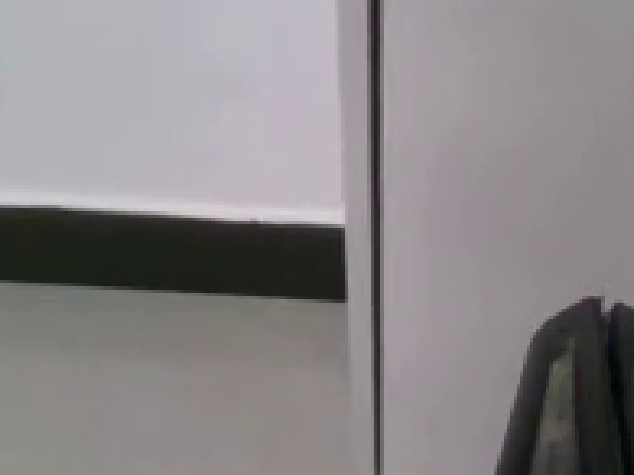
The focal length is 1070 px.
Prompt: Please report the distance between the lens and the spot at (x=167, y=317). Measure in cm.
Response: 82.2

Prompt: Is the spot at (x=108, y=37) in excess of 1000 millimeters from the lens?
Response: No

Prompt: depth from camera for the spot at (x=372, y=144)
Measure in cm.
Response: 37.9

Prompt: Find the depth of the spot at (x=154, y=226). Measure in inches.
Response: 31.5

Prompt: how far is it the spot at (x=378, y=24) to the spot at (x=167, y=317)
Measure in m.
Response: 0.510

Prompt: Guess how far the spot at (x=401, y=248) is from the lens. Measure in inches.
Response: 16.2

